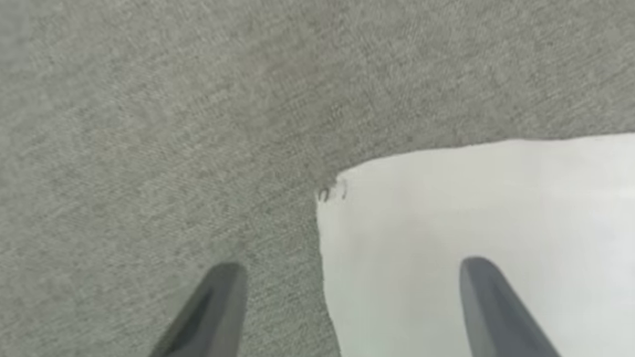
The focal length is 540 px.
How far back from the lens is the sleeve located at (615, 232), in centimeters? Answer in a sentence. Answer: In this image, the depth of the sleeve located at (615, 232) is roughly 13.4 cm.
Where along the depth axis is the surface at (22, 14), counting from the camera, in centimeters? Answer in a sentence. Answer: The surface at (22, 14) lies at roughly 17.7 cm from the camera.
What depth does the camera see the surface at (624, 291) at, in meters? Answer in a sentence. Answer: The range from the camera to the surface at (624, 291) is 0.132 m.
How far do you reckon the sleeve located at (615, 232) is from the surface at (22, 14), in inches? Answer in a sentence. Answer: The real-world distance between the sleeve located at (615, 232) and the surface at (22, 14) is approximately 7.1 in.
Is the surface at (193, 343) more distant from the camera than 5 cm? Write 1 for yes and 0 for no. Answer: 1
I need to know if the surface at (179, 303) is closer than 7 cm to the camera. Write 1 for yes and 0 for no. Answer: 0
